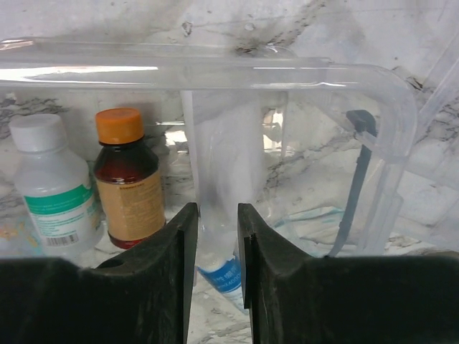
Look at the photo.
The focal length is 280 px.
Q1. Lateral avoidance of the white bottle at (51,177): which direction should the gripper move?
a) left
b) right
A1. b)

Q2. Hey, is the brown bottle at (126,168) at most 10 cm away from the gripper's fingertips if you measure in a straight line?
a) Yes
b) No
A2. a)

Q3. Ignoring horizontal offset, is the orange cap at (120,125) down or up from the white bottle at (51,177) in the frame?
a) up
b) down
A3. a)

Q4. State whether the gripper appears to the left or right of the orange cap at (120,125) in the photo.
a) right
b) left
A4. a)

